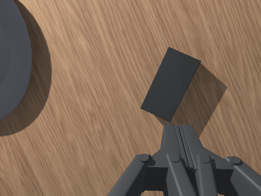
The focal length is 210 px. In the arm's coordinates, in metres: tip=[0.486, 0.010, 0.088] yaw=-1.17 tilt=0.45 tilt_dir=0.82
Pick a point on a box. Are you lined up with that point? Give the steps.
Box: pixel (170, 84)
Spot straight below the gripper: (173, 96)
Gap right in the picture ≈ -0.005 m
Gap up in the picture ≈ 0.015 m
Picture right, in the arm's axes = (cos(yaw), sin(yaw)) = (cos(-1.17), sin(-1.17)) = (0.390, -0.921)
Picture up, in the arm's axes = (-sin(yaw), cos(yaw)) = (0.921, 0.390)
Move = gap right × picture right + gap up × picture up = -0.005 × (0.390, -0.921) + 0.015 × (0.921, 0.390) = (0.012, 0.010) m
Goal = tip + move = (0.486, 0.010) + (0.012, 0.010) = (0.498, 0.020) m
Distance to move = √(0.012² + 0.010²) = 0.016 m
Lined up (within 0.02 m)? 0.016 < 0.02, so yes
